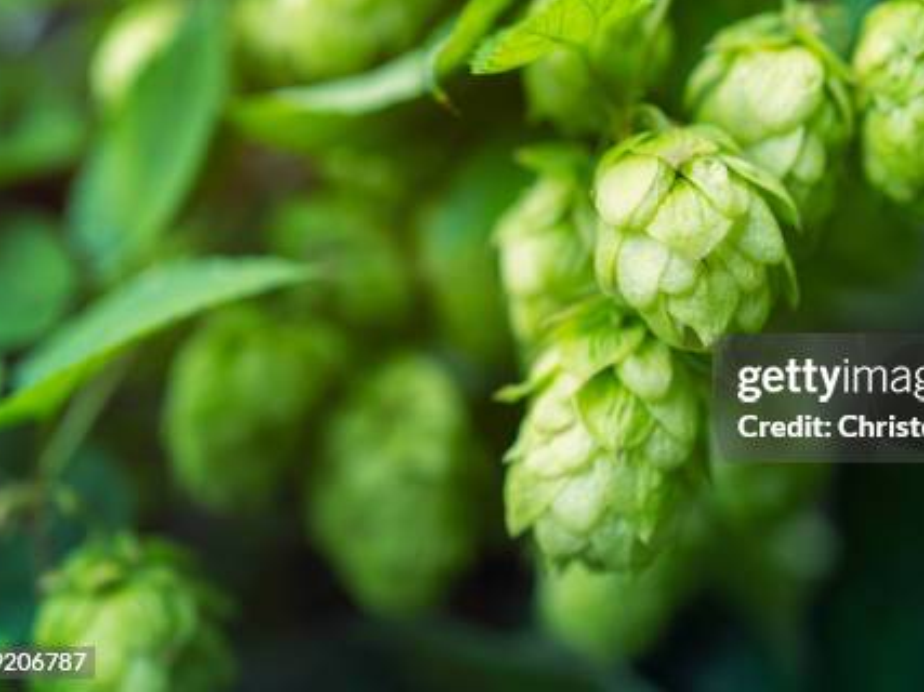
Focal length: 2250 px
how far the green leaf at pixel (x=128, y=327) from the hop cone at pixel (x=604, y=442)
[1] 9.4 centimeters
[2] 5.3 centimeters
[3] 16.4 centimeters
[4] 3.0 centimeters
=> 1
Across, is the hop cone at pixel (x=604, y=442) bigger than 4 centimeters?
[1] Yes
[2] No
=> 2
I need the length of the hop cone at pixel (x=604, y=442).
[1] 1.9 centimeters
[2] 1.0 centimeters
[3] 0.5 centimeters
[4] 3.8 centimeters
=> 4
